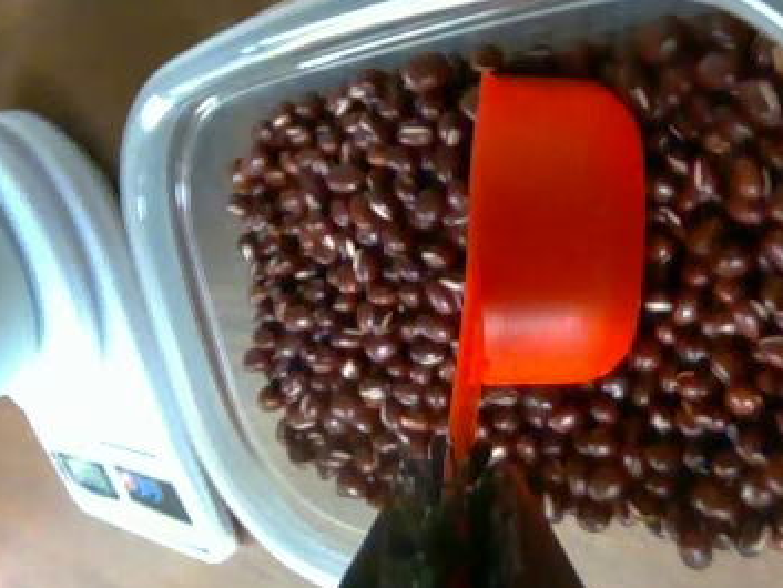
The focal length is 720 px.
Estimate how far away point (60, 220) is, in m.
0.29
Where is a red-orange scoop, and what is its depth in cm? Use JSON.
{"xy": [557, 151], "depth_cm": 11.1}
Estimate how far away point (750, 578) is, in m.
0.12
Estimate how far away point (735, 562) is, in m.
0.12
